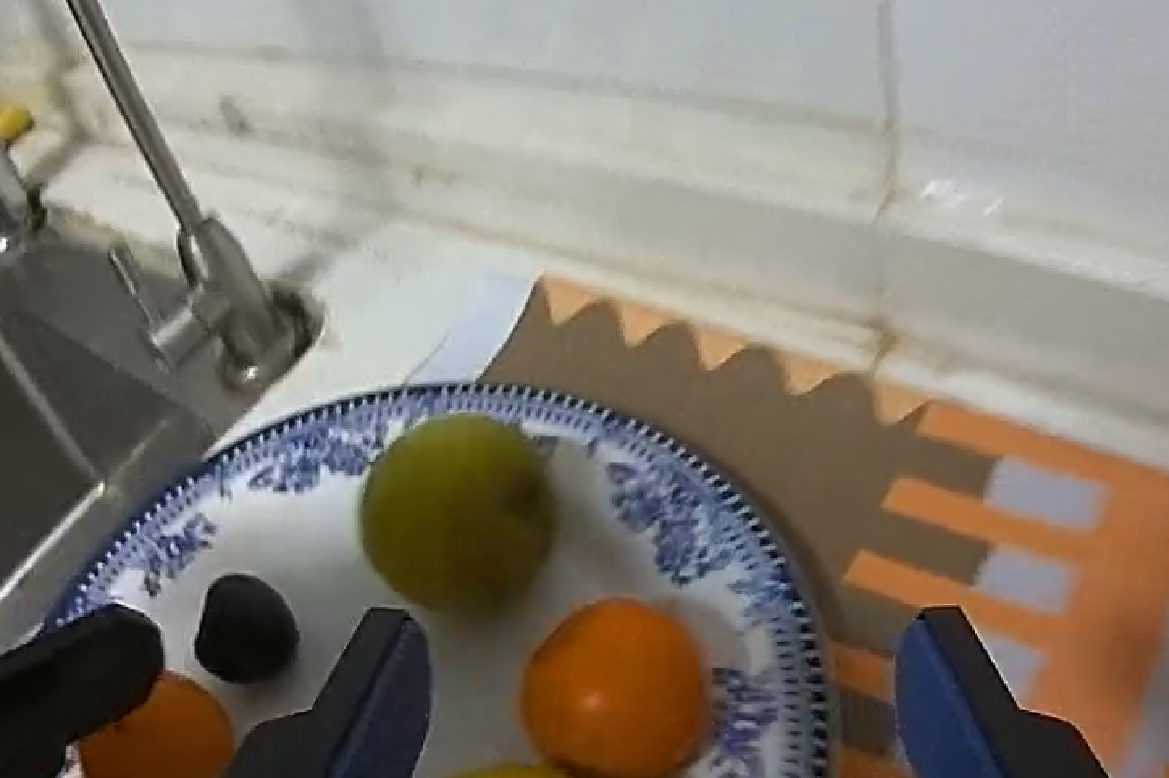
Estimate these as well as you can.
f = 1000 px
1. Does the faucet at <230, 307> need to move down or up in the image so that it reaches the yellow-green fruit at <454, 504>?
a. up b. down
b
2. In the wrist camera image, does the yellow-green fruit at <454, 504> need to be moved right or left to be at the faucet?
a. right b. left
b
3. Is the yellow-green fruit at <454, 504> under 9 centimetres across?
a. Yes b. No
a
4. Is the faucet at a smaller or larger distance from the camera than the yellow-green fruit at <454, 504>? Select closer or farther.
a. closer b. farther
b
